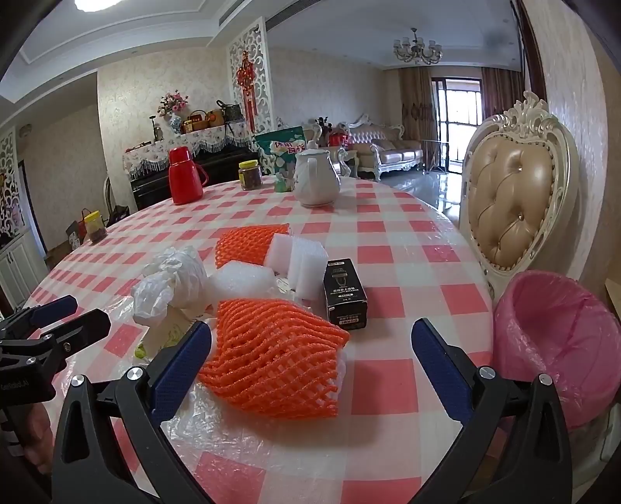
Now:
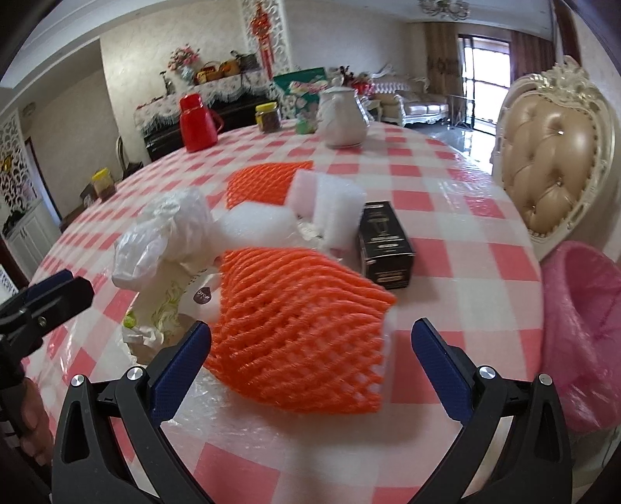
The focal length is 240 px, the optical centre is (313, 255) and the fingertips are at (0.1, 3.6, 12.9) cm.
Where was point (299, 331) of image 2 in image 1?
[276, 355]
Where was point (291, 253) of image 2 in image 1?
[269, 303]
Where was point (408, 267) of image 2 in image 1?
[362, 311]
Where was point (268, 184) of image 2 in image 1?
[250, 245]
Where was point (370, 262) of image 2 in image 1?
[331, 308]
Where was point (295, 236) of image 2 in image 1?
[273, 290]
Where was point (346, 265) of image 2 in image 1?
[311, 311]
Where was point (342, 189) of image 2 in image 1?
[310, 252]
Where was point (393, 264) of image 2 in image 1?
[350, 309]
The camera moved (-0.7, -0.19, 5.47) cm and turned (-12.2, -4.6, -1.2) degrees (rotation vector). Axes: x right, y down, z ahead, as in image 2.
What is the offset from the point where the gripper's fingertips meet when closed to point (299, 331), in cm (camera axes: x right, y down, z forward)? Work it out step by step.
Match in image 1: (276, 355)
Lens distortion: too large to triangulate
Estimated depth ≈ 10.8 cm
Right of the camera = (x − centre x) × depth / focal length = (299 − 313) × 10.8 / 240 = -0.6 cm
Down from the camera = (y − centre y) × depth / focal length = (331 − 255) × 10.8 / 240 = 3.4 cm
From the fingertips = (right, down, depth) − fingertips = (-0.6, 3.4, 10.8) − (0.1, 3.6, 12.9) = (-0.7, -0.2, -2.1) cm
Would closing now pinch that exact spot? yes
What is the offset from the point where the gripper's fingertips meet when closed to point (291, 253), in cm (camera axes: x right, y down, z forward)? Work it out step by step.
Match in image 1: (269, 303)
Lens distortion: small
Corrected for the turn = (269, 303) rotated by (12.2, 4.6, 1.2) degrees = (289, 250)
Disparity in y = 250 − 253 = -3 px, too small to triangulate
Estimated depth ≈ 13.9 cm
Right of the camera = (x − centre x) × depth / focal length = (291 − 313) × 13.9 / 240 = -1.3 cm
Down from the camera = (y − centre y) × depth / focal length = (253 − 255) × 13.9 / 240 = -0.1 cm
From the fingertips = (right, down, depth) − fingertips = (-1.3, -0.1, 13.9) − (0.1, 3.6, 12.9) = (-1.4, -3.7, 1.0) cm
Would closing now pinch that exact spot? no
